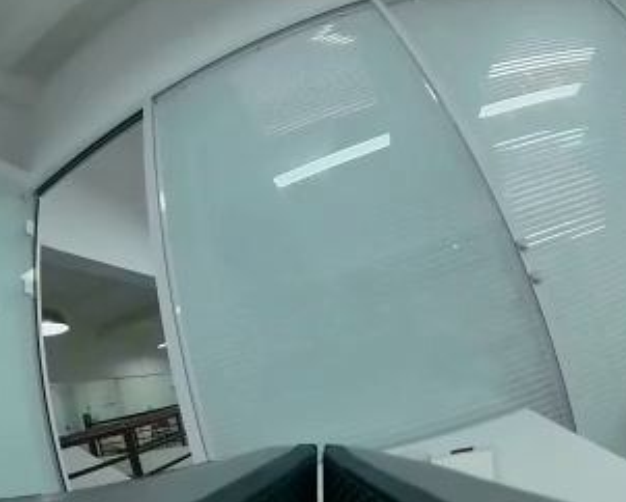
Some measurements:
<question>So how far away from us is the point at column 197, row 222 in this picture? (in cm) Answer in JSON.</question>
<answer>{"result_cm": 108.3}</answer>
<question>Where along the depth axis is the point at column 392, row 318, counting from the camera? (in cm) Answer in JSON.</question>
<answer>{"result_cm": 81.6}</answer>
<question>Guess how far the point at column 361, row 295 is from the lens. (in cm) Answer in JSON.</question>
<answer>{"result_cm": 85.6}</answer>
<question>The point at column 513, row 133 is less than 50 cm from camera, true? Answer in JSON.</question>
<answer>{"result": false}</answer>
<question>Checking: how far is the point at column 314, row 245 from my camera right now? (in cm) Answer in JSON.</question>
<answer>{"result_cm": 93.6}</answer>
